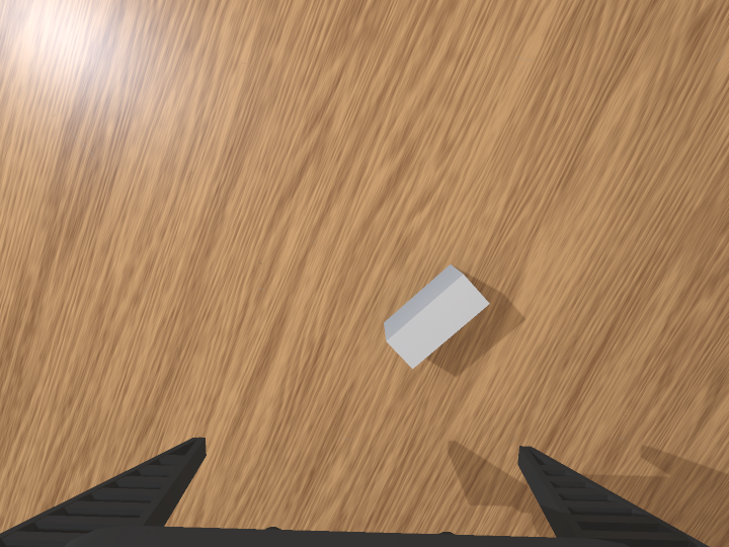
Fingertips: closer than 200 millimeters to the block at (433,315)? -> yes
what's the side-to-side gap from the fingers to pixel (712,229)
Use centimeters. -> Maybe 20.3 centimeters right.
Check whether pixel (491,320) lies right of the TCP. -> yes
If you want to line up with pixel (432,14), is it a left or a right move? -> Hmm, right.
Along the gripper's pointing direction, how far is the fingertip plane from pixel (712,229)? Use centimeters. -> Still 11.8 centimeters.
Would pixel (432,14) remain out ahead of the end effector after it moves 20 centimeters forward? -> no
